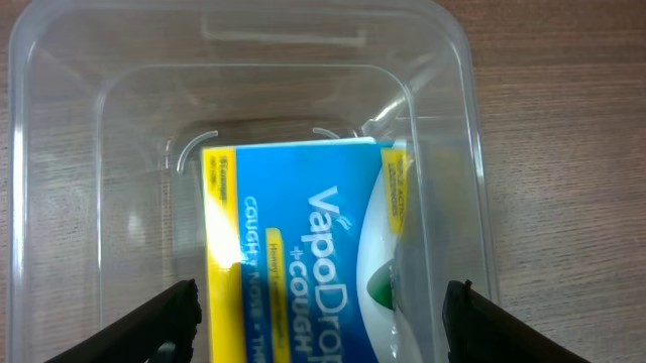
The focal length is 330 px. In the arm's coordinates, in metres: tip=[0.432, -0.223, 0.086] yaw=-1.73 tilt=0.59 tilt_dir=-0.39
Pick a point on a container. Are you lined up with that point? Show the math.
Container: at (148, 80)
Spot straight below the gripper: (311, 283)
Error right in the picture ≈ -0.086 m
Error up in the picture ≈ 0.102 m
Picture right, in the arm's axes = (cos(yaw), sin(yaw)) = (cos(-1.73), sin(-1.73)) = (-0.159, -0.987)
Picture up, in the arm's axes = (-sin(yaw), cos(yaw)) = (0.987, -0.159)
Move = error right · picture right + error up · picture up = -0.086 · (-0.159, -0.987) + 0.102 · (0.987, -0.159) = (0.114, 0.069) m
Goal = tip + move = (0.432, -0.223) + (0.114, 0.069) = (0.546, -0.154) m
Distance to move = √(0.114² + 0.069²) = 0.133 m
Lined up (within 0.02 m)? 0.133 ≥ 0.02, so no
